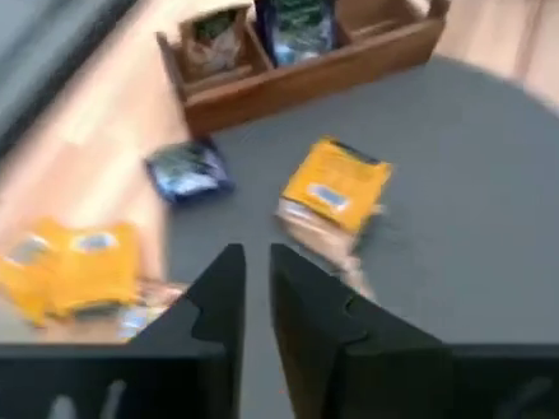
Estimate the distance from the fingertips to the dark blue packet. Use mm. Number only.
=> 241
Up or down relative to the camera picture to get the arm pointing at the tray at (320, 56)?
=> up
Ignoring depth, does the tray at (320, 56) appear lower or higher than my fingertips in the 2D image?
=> higher
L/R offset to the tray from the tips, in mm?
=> right: 73
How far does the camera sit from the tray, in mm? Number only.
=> 348
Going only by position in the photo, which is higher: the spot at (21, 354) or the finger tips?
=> the finger tips
